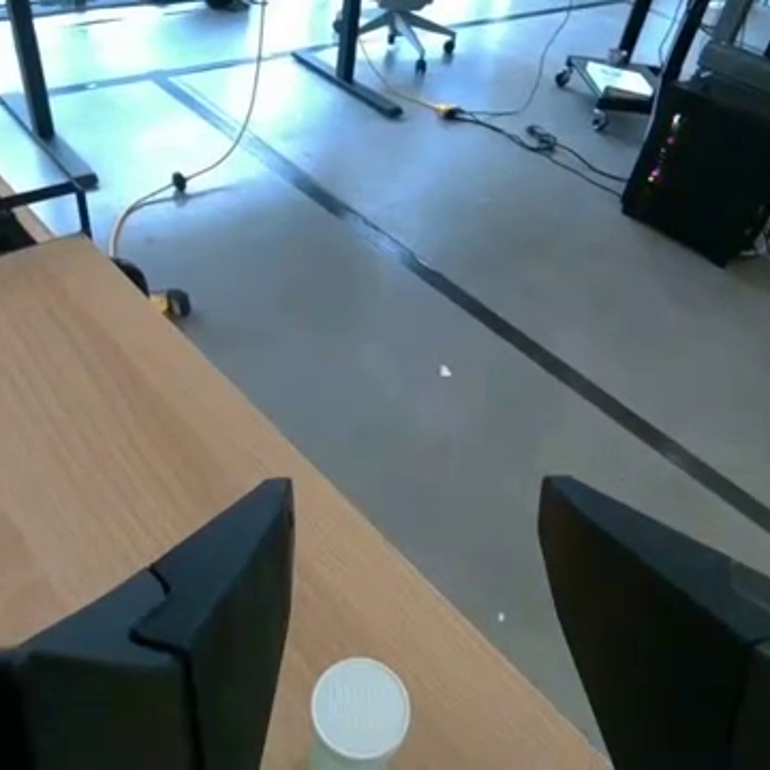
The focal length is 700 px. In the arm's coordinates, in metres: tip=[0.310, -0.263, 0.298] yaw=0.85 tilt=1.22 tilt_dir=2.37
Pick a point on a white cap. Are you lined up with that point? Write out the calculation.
White cap: at (360, 698)
Going straight down, the gripper lands at: (359, 749)
Offset right in the image ≈ 0.000 m
Offset up in the image ≈ 0.012 m
Image right, in the arm's axes = (cos(yaw), sin(yaw)) = (cos(0.85), sin(0.85)) = (0.660, 0.751)
Image up, in the arm's axes = (-sin(yaw), cos(yaw)) = (-0.751, 0.660)
Move = offset right × image right + offset up × image up = 0.000 × (0.660, 0.751) + 0.012 × (-0.751, 0.660) = (-0.009, 0.008) m
Goal = tip + move = (0.310, -0.263) + (-0.009, 0.008) = (0.301, -0.255) m
Length of the move = √((-0.009)² + 0.008²) = 0.012 m
Lined up (within 0.02 m)? 0.012 < 0.02, so yes
